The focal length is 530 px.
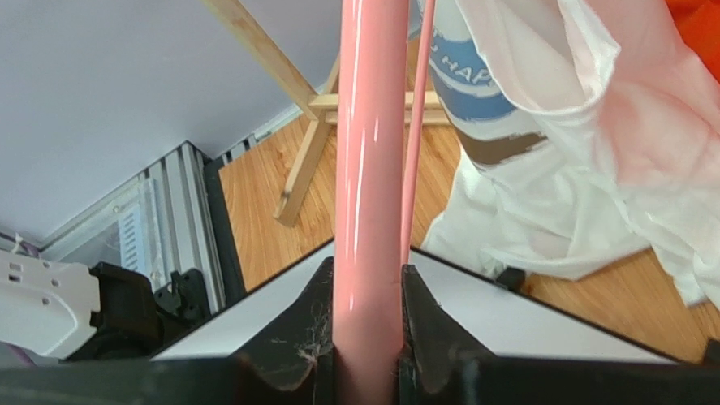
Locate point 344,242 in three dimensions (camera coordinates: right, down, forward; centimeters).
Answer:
(-0.2, 0.7, 8.7)

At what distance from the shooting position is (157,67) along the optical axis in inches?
25.46

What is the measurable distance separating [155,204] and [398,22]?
0.679 metres

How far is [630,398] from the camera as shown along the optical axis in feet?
0.107

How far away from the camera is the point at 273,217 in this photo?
574 millimetres

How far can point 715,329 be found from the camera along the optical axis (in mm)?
351

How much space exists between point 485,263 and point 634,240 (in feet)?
0.380

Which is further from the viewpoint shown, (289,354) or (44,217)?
(44,217)

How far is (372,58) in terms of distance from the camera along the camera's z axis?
0.297ft

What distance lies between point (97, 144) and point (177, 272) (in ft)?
0.746

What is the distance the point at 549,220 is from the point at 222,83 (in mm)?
460

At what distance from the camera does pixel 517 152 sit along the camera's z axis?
40.6 centimetres

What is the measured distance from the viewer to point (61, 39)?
0.590 m

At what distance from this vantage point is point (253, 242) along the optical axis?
597 millimetres

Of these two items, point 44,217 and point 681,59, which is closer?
point 681,59

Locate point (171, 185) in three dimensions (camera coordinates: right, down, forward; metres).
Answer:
(-0.253, -0.023, 0.713)

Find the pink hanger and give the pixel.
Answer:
(369, 108)

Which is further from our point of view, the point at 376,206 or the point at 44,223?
the point at 44,223
